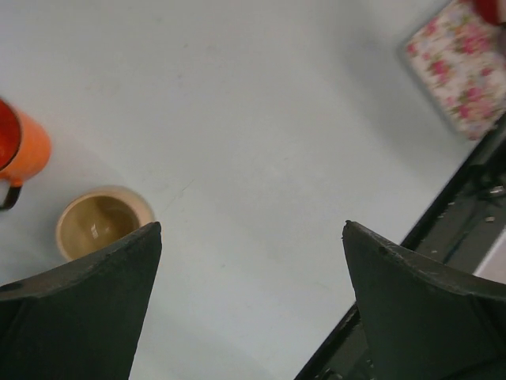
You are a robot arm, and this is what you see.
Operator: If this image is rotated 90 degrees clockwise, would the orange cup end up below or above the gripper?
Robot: above
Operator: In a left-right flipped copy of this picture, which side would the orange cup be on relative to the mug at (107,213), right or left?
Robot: right
